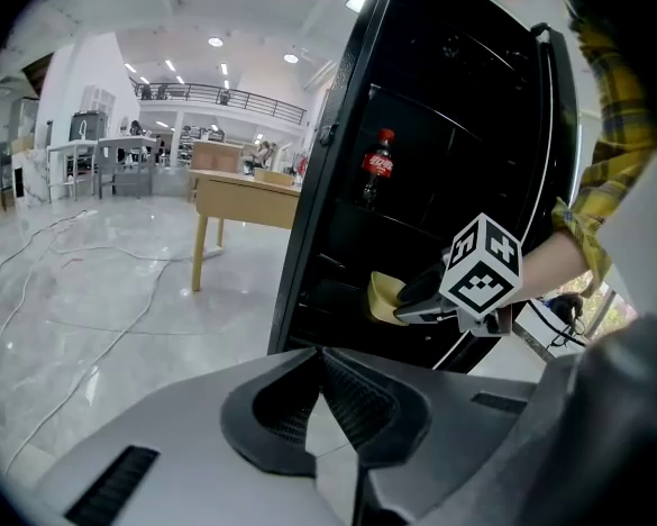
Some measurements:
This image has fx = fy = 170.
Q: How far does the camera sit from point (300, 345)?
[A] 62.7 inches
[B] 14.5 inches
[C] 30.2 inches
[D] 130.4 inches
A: B
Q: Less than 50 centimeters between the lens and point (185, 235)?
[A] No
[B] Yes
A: A
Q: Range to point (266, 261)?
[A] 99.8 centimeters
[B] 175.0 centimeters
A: A
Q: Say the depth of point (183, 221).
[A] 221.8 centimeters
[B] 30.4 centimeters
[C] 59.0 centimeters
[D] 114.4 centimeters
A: D
